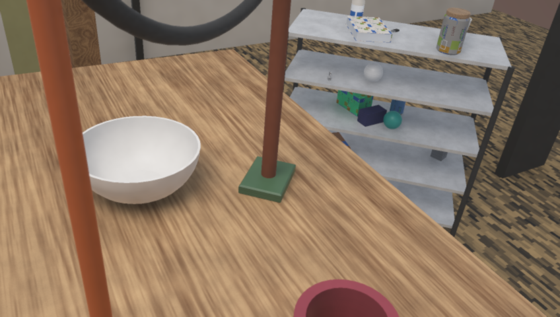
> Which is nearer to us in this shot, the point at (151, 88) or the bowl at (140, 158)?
The bowl at (140, 158).
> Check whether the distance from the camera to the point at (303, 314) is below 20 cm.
Nope.
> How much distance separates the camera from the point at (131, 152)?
Approximately 69.6 cm.
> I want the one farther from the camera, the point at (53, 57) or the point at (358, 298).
The point at (358, 298).
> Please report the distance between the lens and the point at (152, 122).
Approximately 69.6 cm.
